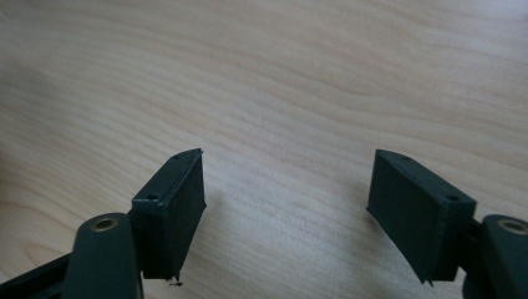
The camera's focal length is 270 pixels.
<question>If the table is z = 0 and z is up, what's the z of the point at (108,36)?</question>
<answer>~0 mm</answer>
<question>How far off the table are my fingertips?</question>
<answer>~23 mm</answer>
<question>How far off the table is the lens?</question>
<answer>~130 mm</answer>
